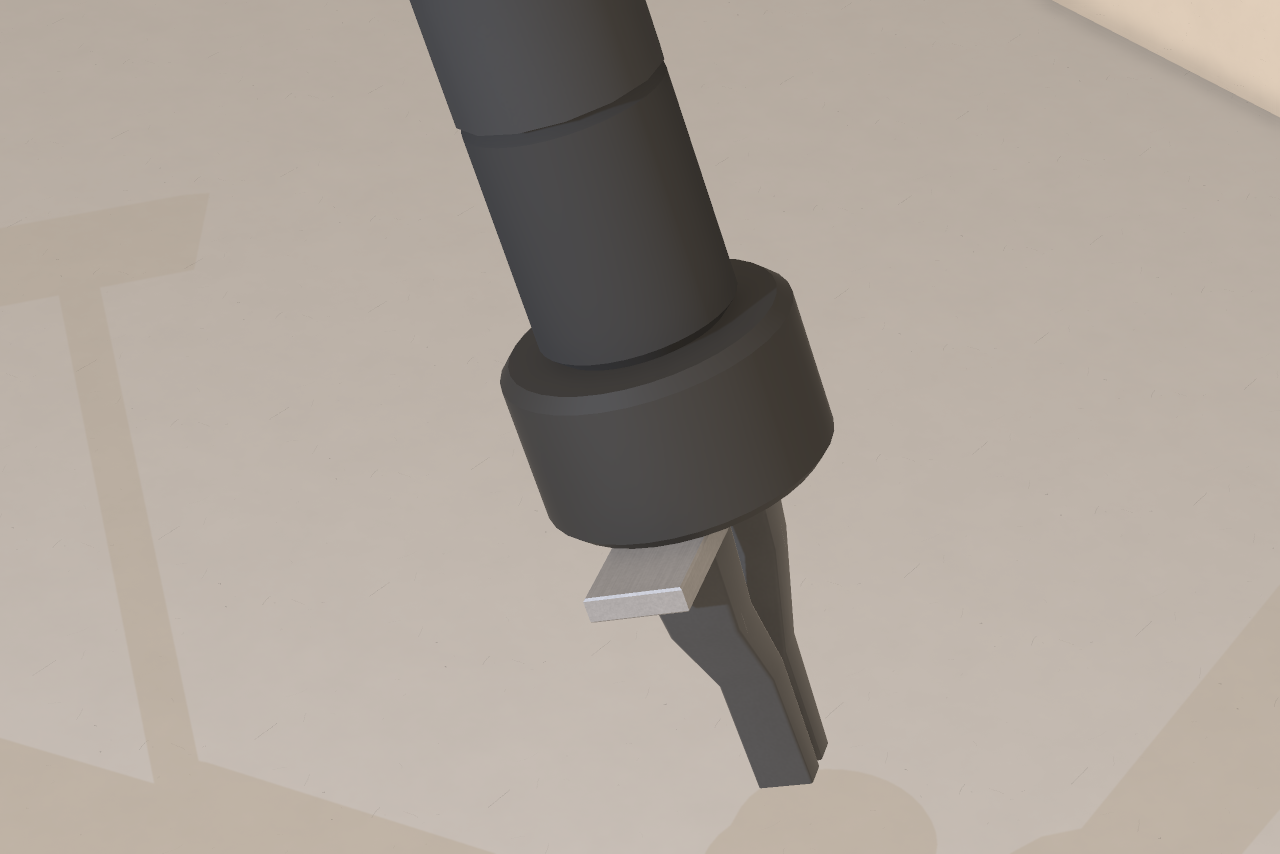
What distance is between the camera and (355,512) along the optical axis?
3000mm

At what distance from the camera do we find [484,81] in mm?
589

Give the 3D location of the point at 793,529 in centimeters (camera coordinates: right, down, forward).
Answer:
(15.4, 10.3, 298.7)

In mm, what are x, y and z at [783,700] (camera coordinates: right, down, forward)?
(32, 61, 662)

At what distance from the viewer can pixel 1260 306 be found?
335.6cm

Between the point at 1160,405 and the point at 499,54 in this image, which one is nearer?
the point at 499,54

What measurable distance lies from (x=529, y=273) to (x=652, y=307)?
27 mm

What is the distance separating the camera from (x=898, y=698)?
2767mm

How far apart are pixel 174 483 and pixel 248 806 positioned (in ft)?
1.676

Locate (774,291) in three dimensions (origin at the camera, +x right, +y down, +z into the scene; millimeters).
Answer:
(28, -29, 627)

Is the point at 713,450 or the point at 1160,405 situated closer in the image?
the point at 713,450

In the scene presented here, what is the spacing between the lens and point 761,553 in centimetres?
66.7

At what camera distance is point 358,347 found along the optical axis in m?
3.256

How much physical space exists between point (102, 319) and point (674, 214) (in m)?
2.758

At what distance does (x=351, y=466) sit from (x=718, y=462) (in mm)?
2474

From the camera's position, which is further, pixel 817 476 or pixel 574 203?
pixel 817 476

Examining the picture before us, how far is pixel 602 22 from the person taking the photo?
0.586m

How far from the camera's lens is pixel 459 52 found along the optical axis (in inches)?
23.15

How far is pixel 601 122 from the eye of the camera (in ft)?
1.940

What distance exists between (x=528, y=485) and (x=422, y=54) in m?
0.979

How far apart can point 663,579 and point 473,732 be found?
212.7 centimetres
